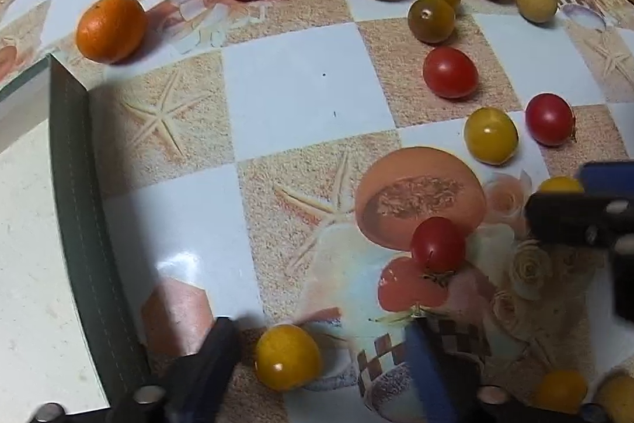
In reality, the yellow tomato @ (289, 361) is 0.021 m wide.
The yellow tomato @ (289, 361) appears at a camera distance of 0.106 m.
